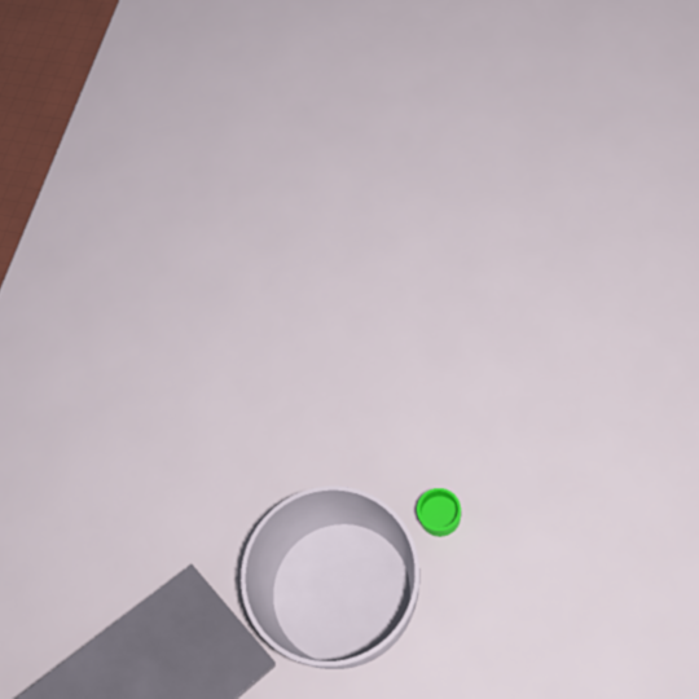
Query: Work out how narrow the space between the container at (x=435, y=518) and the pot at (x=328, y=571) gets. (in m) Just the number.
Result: 0.02
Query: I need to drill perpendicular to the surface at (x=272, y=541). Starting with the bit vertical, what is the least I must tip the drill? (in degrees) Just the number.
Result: 84
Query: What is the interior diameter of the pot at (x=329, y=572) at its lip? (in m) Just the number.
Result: 0.13
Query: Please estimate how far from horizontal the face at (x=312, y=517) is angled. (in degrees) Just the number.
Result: 82
